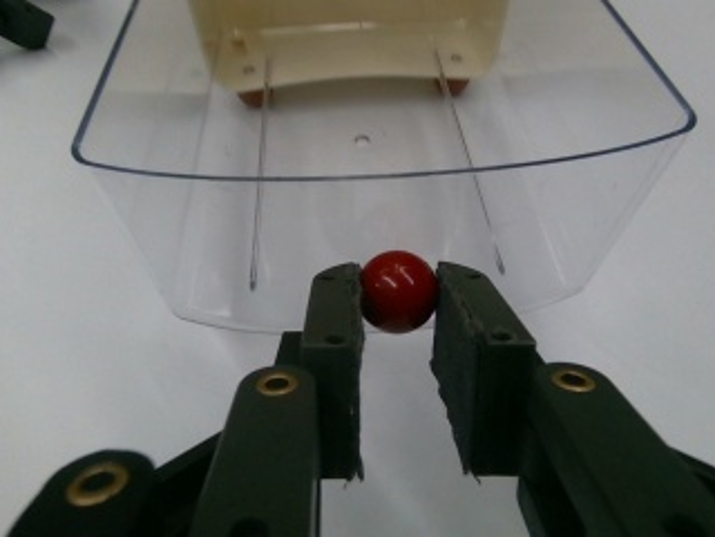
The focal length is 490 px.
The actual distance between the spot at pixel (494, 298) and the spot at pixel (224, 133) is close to 17.2 cm.
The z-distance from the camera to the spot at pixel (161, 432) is 14.1 cm.
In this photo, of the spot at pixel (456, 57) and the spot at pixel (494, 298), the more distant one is the spot at pixel (456, 57).
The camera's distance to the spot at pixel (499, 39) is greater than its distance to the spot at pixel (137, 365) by 8.0 cm.
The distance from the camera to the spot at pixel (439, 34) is 24.8 cm.
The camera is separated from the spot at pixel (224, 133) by 22.0 cm.
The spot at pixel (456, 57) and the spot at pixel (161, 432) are 20.6 cm apart.
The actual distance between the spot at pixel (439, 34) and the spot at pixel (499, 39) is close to 3.2 cm.
